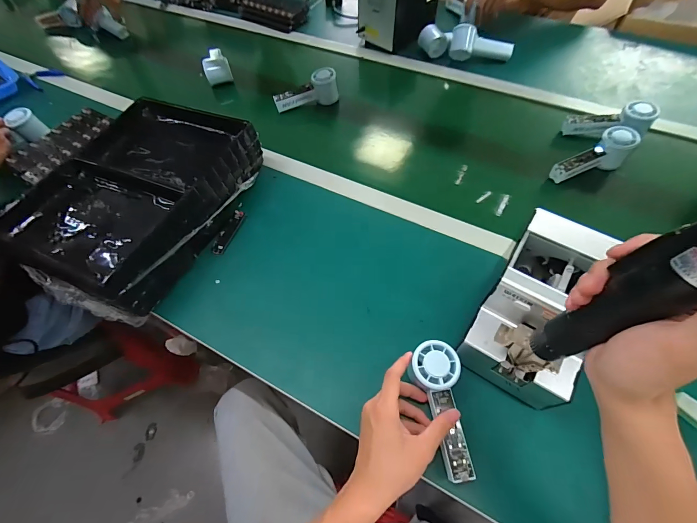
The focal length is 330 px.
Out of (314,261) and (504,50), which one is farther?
(504,50)

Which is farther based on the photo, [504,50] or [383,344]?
[504,50]

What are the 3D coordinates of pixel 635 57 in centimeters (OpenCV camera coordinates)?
(70.2, -49.9, 80.5)

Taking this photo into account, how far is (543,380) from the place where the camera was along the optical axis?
1.192 feet

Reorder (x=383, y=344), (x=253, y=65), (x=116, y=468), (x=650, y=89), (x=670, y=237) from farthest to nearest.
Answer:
1. (x=253, y=65)
2. (x=116, y=468)
3. (x=650, y=89)
4. (x=383, y=344)
5. (x=670, y=237)

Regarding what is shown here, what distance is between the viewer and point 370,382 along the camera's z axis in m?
0.46

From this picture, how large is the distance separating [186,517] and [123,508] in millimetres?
199

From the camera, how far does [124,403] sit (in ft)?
3.48

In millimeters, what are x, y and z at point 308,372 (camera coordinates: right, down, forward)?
(-58, 161, 474)

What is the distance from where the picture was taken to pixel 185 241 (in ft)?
1.74

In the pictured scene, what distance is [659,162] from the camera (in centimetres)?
62.5

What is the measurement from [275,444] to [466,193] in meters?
0.58

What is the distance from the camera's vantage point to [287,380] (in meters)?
0.46

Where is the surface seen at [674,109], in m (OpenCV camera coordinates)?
(0.696, -0.323, 0.702)

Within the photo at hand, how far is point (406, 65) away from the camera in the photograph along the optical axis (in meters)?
0.84

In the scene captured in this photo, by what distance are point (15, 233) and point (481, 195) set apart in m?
0.79

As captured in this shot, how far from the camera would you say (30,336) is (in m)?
0.70

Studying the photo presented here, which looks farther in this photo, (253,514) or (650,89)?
(650,89)

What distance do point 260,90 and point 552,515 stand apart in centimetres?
159.0

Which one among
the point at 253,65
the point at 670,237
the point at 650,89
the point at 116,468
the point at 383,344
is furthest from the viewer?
the point at 253,65

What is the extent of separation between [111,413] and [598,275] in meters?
1.35

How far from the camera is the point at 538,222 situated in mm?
396

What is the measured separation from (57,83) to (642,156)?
1.37 meters
